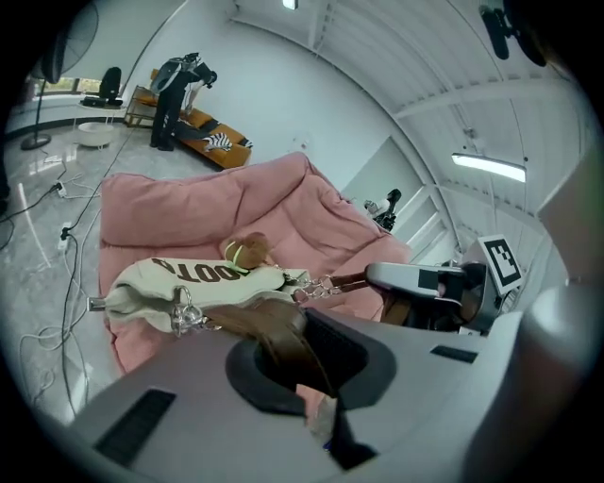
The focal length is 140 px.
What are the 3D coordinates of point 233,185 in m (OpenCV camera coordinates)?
(-0.228, -0.182, 0.430)

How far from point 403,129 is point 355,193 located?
1.587m

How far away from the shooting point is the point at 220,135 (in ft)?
5.576

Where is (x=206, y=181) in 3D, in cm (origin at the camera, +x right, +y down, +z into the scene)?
(-29.4, -18.0, 37.1)

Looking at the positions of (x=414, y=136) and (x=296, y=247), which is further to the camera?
(x=414, y=136)

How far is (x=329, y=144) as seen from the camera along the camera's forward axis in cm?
218.2

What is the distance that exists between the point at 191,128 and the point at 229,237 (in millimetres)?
2405

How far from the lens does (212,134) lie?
1680 millimetres

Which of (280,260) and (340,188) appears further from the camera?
(340,188)

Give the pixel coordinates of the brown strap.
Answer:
(270, 327)

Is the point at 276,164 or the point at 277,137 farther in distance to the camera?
the point at 277,137

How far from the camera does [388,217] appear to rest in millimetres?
1637

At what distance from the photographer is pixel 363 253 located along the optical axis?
0.452 m

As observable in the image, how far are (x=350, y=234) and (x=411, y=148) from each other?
10.739 ft

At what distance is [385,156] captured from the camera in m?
2.316

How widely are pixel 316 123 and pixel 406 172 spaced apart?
2127mm

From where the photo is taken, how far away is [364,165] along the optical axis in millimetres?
2406

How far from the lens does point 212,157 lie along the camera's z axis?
66.20 inches
